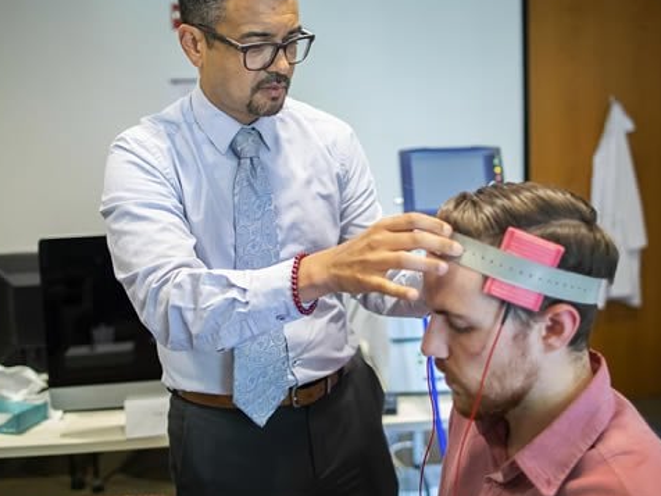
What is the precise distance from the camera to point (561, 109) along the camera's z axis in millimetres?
3844

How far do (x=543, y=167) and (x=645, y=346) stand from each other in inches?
51.2

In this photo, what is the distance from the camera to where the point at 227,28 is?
4.30 ft

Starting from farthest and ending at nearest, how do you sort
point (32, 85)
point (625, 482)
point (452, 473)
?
point (32, 85), point (452, 473), point (625, 482)

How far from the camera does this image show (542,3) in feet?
12.3

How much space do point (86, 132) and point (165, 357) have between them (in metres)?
2.51

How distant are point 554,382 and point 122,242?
0.79m

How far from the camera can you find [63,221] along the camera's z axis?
367cm

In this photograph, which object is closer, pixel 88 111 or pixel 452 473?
pixel 452 473

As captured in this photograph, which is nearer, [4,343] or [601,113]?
[4,343]

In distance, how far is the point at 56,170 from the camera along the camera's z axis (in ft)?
11.9

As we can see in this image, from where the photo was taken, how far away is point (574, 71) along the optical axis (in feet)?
12.5

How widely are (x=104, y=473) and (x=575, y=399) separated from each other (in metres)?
2.93

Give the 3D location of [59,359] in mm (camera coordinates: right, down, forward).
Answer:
(-845, 344, 2084)

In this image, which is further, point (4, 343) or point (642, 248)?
point (642, 248)

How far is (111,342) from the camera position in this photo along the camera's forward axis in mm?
2094

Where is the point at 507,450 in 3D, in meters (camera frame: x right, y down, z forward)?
(0.30, 0.34, 1.13)

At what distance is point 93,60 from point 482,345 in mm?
3188

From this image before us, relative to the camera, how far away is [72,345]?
2.07 metres

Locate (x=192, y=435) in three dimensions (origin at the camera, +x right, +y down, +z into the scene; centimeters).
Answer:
(-29, 40, 144)

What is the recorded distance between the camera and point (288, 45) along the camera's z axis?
52.7 inches

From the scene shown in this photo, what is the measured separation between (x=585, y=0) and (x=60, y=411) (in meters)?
3.44

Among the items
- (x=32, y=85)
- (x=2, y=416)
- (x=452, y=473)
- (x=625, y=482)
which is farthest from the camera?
(x=32, y=85)
